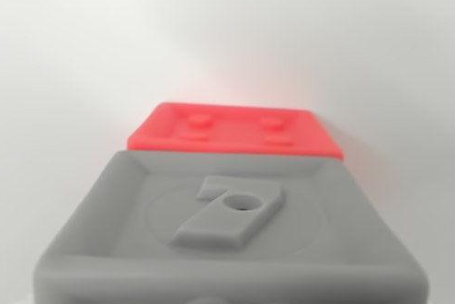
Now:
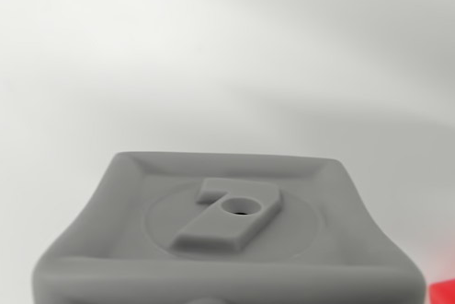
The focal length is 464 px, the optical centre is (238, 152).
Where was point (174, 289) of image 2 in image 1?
moved
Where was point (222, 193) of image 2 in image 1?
moved
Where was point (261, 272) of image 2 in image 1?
moved
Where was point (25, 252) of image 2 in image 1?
out of view
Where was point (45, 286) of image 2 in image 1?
on the gripper
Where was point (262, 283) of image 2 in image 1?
moved
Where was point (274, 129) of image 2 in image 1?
out of view
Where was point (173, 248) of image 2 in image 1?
moved
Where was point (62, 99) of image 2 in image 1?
out of view
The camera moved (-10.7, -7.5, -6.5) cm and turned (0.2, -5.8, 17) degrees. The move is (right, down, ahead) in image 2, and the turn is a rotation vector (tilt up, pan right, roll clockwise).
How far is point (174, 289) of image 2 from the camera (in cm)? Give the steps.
In image 1: it moved, so can't triangulate
Depth ≈ 6.8 cm
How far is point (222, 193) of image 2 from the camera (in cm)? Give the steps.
In image 1: it moved, so can't triangulate
Depth ≈ 9.3 cm
